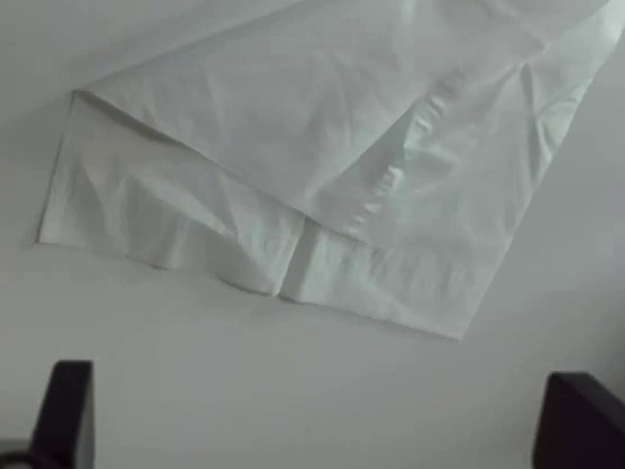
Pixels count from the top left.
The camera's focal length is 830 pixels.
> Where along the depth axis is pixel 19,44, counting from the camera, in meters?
~0.299 meters
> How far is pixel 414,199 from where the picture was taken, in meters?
~0.374 meters
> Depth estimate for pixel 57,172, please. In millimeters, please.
~319 millimeters
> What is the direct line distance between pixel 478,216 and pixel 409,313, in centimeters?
~5.2 centimeters
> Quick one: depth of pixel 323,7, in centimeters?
~33.3 centimeters
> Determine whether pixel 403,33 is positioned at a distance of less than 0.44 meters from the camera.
yes
